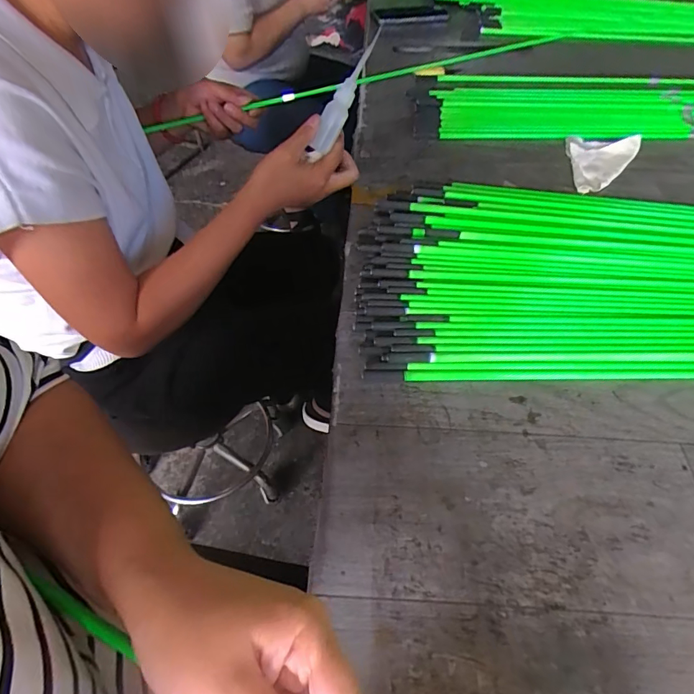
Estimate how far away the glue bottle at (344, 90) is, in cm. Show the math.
Edge pixels: (378, 27), (314, 162)
Physical span ≈ 17.5 cm
Span in pixels = √((378 - 314)² + (162 - 27)²) = 149 px
Focal length ≈ 430 px
Depth = focal length · physical span / span in pixels = 430 · 17.5 / 149 = 50.5 cm
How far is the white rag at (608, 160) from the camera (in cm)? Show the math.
Edge pixels: (565, 148), (640, 148)
Physical span ≈ 10.5 cm
Span in pixels = 640 - 565 = 75 px
Depth = focal length · physical span / span in pixels = 430 · 10.5 / 75 = 60.2 cm
